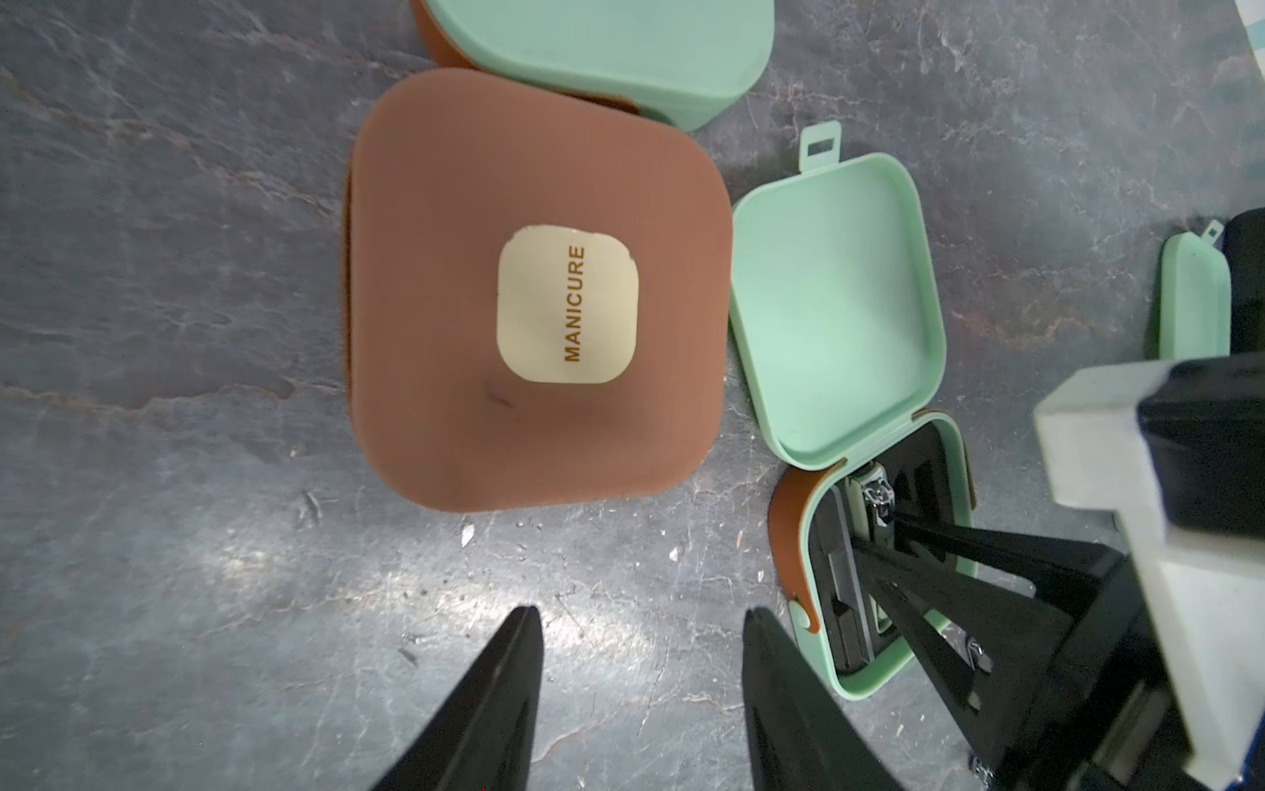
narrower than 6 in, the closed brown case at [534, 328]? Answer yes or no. Yes.
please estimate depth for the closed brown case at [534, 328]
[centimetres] ~12 cm.
